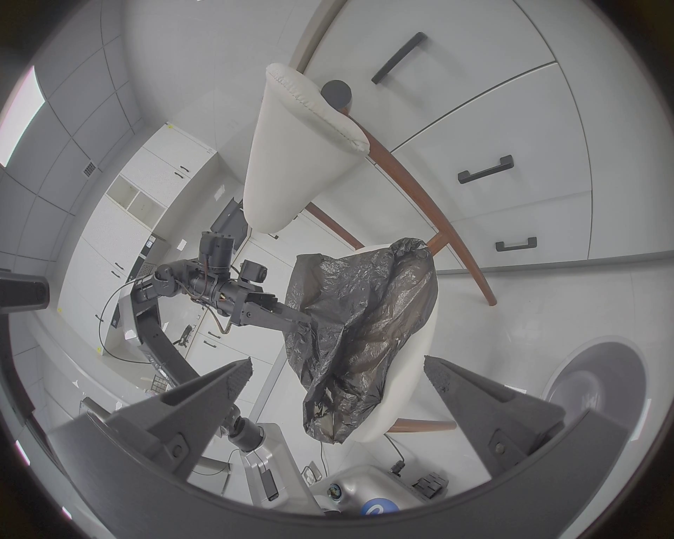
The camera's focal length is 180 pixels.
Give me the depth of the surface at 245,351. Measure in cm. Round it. 125 cm.
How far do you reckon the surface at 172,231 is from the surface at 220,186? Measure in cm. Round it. 70 cm.
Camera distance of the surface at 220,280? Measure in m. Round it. 0.24 m.
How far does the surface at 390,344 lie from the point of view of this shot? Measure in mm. 220 mm.
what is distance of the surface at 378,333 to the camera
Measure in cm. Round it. 26 cm.
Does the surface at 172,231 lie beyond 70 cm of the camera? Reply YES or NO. YES.
